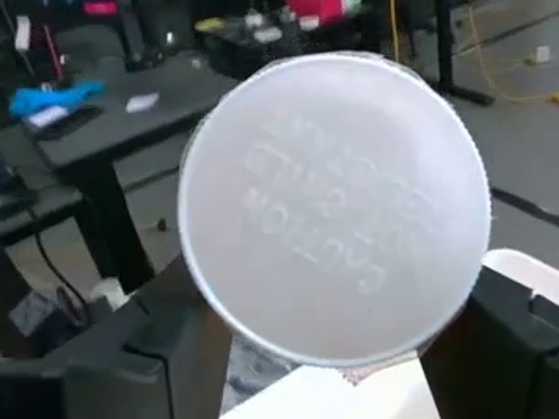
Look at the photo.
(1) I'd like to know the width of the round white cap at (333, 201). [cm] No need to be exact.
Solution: The round white cap at (333, 201): about 5 centimetres.
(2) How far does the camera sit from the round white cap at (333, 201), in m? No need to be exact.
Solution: Looks like 0.07 metres.
